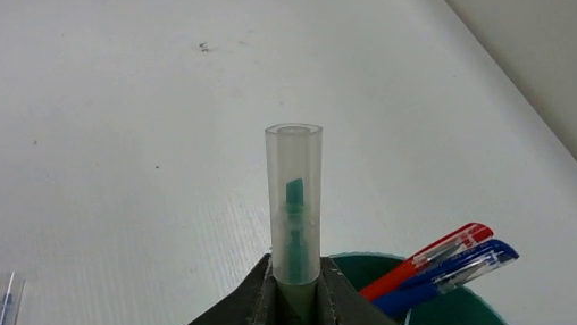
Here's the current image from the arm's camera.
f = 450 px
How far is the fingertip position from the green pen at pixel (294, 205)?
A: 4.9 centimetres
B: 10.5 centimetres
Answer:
A
